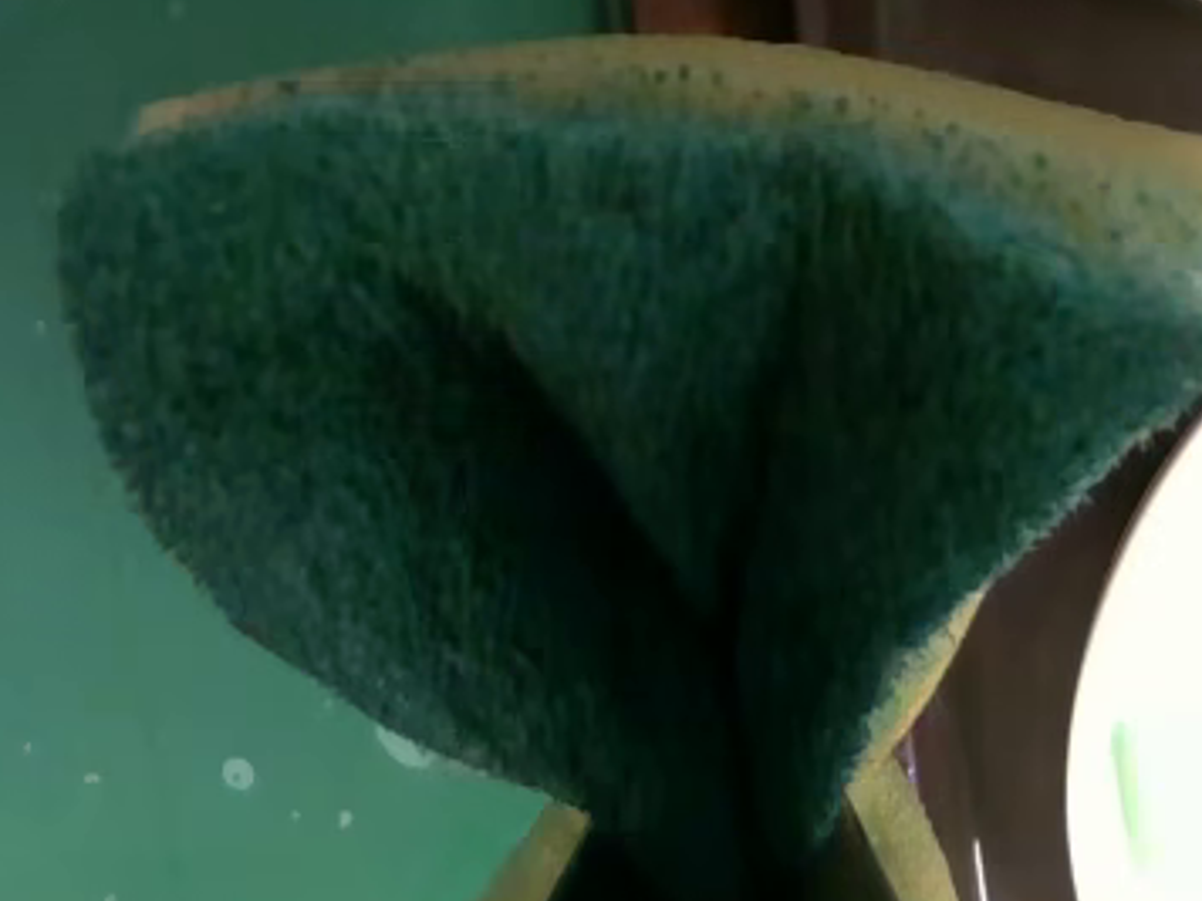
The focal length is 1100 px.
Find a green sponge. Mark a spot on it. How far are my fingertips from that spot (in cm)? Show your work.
Where the fingertips would meet: pixel (724, 808), depth ≈ 9.5 cm
Green sponge: pixel (633, 345), depth ≈ 6.6 cm
Ahead = object depth - fingertip depth = 6.6 - 9.5 = -2.9 cm
Right of the fingertips ≈ -0.5 cm
Down from the fingertips ≈ -3.8 cm
Straight-line distance = sqrt(ahead^2 + right^2 + down^2) = sqrt((-2.9)^2 + (-0.5)^2 + (-3.8)^2) = 4.8 cm
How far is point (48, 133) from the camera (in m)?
0.18
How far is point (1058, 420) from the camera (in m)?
0.06
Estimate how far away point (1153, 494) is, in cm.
18.3
